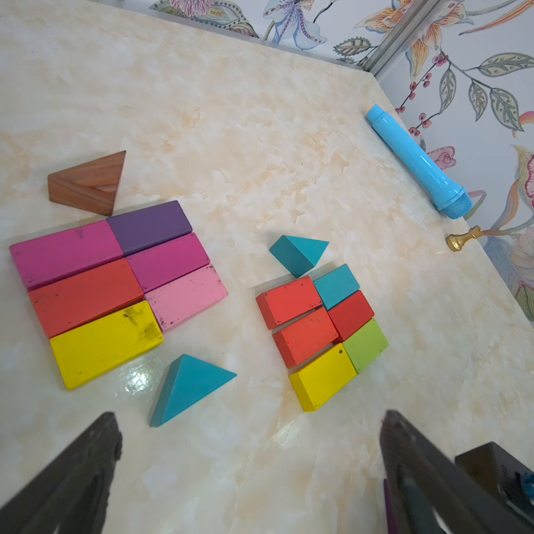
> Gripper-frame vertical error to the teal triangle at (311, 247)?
34mm down
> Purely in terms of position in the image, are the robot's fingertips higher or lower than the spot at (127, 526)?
Higher
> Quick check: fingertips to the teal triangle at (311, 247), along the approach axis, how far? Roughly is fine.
205mm
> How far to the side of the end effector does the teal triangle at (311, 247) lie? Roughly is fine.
58mm right
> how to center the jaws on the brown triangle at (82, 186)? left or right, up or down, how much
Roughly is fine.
117mm left and 37mm up
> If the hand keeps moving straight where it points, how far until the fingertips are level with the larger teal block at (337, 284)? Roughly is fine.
206mm
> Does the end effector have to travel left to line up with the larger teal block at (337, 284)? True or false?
False
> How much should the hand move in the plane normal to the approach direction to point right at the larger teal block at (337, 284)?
89mm right and 74mm down
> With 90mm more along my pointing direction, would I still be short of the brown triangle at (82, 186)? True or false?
True
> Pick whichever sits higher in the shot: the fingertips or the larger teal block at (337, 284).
The larger teal block at (337, 284)
